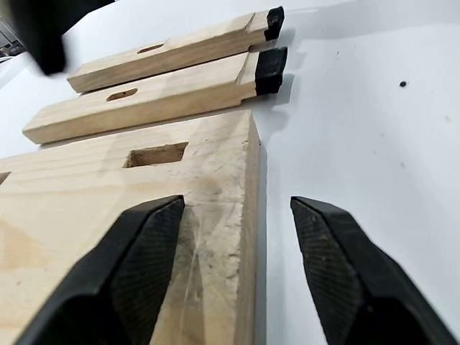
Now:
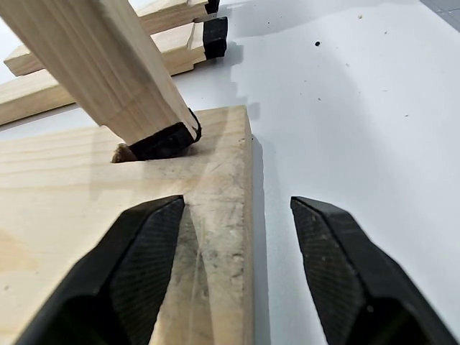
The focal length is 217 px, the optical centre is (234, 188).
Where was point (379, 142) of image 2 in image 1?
out of view
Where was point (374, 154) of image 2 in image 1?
out of view
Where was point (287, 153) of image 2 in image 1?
hidden
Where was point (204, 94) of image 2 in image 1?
hidden
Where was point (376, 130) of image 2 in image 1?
out of view
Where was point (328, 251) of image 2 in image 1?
on the gripper
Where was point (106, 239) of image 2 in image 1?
on the gripper
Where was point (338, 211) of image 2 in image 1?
on the gripper
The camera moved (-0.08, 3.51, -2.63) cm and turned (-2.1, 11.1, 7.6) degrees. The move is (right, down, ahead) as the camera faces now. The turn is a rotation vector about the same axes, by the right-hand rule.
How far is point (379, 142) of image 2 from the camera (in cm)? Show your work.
Same point in image 1: out of view, so can't triangulate
Estimated depth ≈ 12.2 cm
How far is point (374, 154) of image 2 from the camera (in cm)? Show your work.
Same point in image 1: out of view, so can't triangulate
Estimated depth ≈ 11.9 cm
